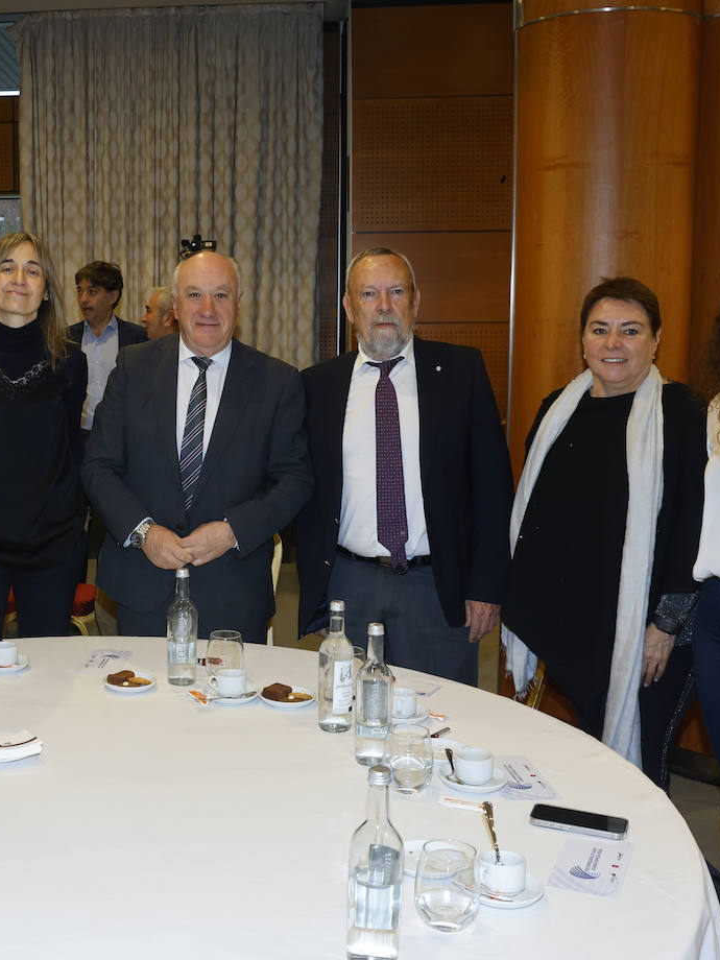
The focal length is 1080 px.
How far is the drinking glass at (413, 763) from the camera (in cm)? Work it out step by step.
Endpoints: (410, 725), (410, 793)
Physical size ≈ 11.7 cm
Apparent size = 793 - 725 = 68 px
Depth = focal length * physical size / apparent size = 1080 * 11.7 / 68 = 185.8 cm
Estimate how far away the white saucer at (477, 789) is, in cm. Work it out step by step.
Endpoints: (442, 782), (507, 781)
Physical size ≈ 10.8 cm
Apparent size = sqrt((507 - 442)^2 + (782 - 781)^2) = 65 px
Depth = focal length * physical size / apparent size = 1080 * 10.8 / 65 = 179.4 cm
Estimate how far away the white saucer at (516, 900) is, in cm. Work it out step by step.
Endpoints: (479, 901), (545, 888)
Physical size ≈ 8.8 cm
Apparent size = sqrt((545 - 479)^2 + (901 - 888)^2) = 67 px
Depth = focal length * physical size / apparent size = 1080 * 8.8 / 67 = 141.9 cm
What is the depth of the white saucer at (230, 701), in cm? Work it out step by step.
Endpoints: (208, 702), (259, 694)
Physical size ≈ 10.8 cm
Apparent size = sqrt((259 - 208)^2 + (702 - 694)^2) = 52 px
Depth = focal length * physical size / apparent size = 1080 * 10.8 / 52 = 224.3 cm
